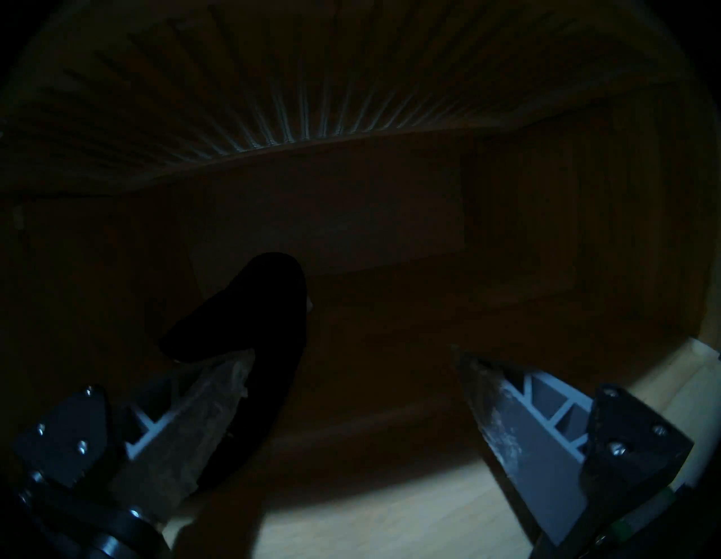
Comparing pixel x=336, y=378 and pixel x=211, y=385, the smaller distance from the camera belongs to pixel x=211, y=385.
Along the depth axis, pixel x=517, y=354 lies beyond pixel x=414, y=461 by 2 in.
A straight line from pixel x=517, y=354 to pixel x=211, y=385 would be 6 in long.
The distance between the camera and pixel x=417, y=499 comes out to 3 in.
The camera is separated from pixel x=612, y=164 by 6 in.
